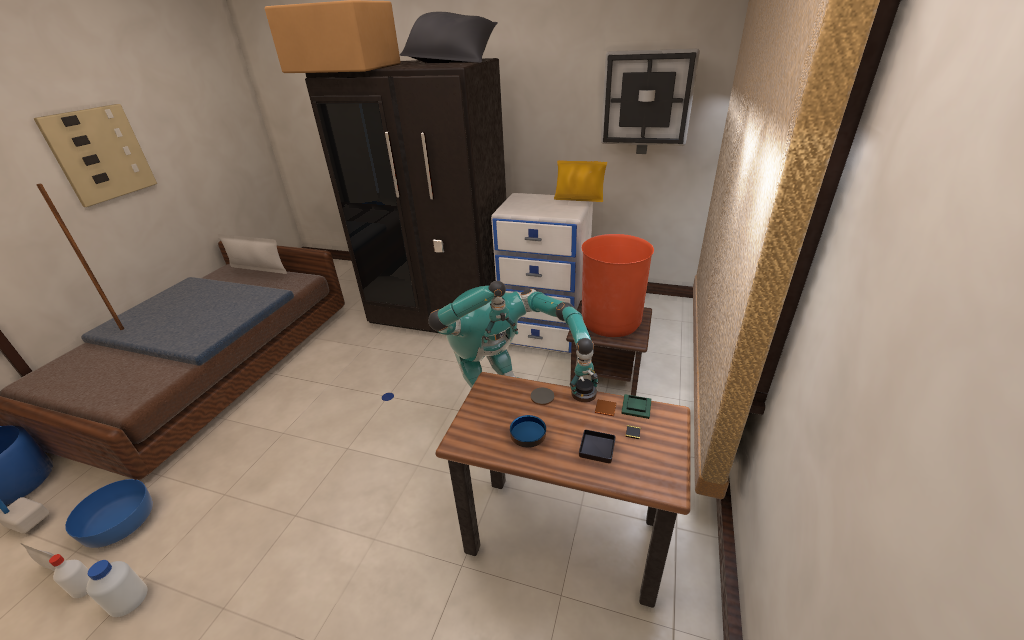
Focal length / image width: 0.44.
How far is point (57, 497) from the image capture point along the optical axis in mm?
2758

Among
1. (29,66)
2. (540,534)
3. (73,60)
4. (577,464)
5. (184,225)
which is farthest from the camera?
(184,225)

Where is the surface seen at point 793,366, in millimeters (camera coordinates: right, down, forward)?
(1035, 171, 1714)

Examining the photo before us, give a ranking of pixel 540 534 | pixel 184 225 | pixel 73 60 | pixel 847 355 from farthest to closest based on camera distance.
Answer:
pixel 184 225 > pixel 73 60 > pixel 540 534 > pixel 847 355

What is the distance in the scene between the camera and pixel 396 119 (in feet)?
9.983

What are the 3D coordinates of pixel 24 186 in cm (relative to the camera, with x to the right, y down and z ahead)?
(-316.8, -86.7, 302.9)

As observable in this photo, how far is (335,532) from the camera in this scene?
8.153 ft

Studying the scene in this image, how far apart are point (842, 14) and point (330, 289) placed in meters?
3.961

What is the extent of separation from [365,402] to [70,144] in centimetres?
268.5

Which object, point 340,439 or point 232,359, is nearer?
point 340,439

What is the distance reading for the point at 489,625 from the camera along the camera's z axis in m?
2.070

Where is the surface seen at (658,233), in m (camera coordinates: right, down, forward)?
(1.292, -0.763, 4.112)

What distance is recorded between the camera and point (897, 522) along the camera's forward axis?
3.083 ft

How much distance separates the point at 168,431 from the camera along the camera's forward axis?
9.450 ft

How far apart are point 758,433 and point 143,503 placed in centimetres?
319.4

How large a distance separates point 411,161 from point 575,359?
5.743 feet

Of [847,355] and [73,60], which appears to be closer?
[847,355]

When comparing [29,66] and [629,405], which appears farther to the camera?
[29,66]

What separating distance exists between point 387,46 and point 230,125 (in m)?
2.290

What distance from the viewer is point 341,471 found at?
111.15 inches

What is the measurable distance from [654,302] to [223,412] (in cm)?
359.1

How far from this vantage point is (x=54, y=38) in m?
3.077

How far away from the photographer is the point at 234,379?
10.814 feet
